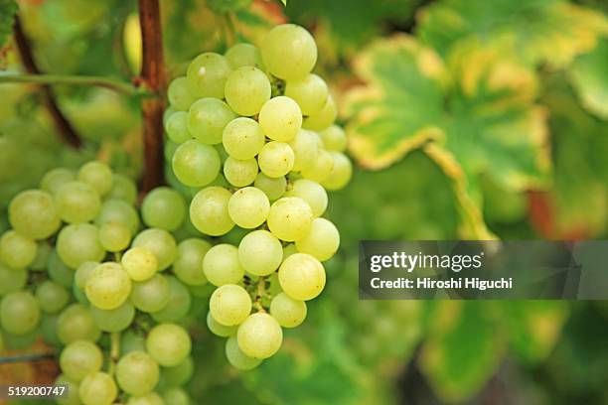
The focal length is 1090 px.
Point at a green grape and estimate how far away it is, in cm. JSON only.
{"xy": [289, 52], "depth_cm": 33.5}
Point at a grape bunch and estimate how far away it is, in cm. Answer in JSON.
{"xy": [257, 182], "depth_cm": 33.3}
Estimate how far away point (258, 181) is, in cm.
33.3
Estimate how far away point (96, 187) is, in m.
0.374
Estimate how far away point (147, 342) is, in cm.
35.5
